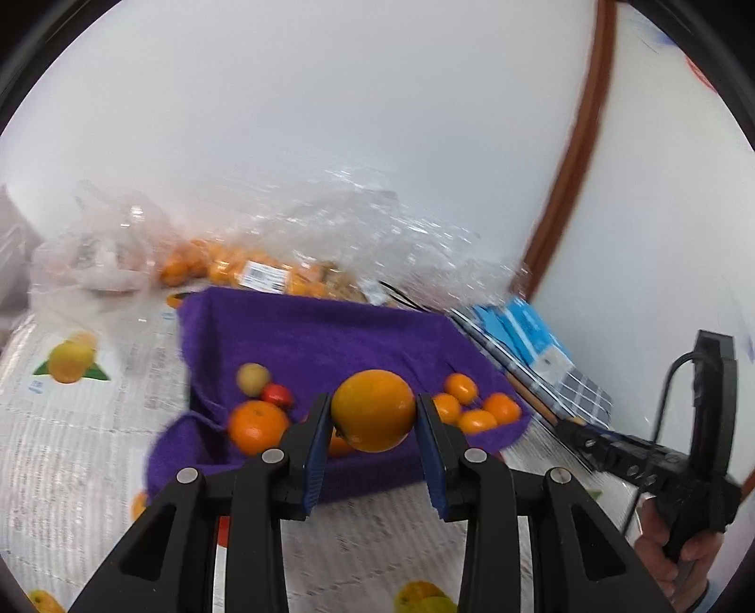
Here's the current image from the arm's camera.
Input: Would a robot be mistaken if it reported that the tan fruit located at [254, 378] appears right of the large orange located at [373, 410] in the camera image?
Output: yes
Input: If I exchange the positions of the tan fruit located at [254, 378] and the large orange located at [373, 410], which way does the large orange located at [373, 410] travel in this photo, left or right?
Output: left
